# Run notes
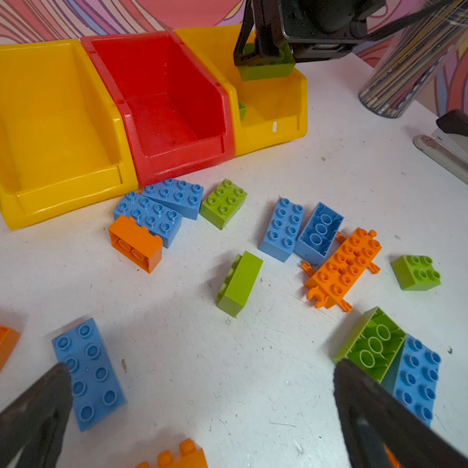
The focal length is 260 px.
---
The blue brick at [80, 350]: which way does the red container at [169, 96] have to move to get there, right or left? left
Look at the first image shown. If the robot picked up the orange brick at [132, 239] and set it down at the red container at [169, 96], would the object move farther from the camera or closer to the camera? farther
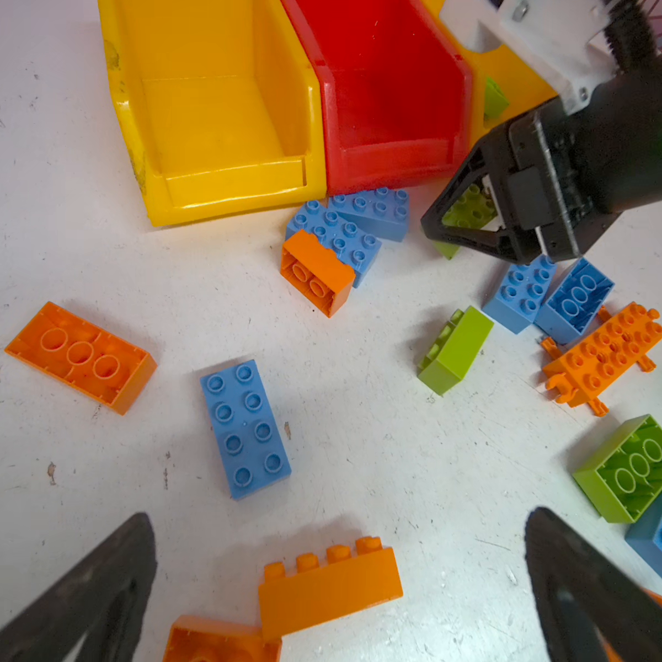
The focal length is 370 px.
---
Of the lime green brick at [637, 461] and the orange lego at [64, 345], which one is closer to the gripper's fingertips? orange lego
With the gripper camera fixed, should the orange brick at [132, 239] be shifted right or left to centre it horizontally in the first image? right
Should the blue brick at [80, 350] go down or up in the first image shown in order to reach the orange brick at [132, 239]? up
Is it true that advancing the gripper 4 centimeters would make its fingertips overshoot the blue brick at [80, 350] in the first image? no
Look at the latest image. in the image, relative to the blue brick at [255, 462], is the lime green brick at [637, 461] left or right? right
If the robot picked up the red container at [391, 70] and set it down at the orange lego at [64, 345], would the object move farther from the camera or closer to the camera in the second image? closer
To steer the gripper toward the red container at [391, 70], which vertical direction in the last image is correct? up
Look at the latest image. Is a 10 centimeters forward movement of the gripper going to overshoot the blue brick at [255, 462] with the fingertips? yes
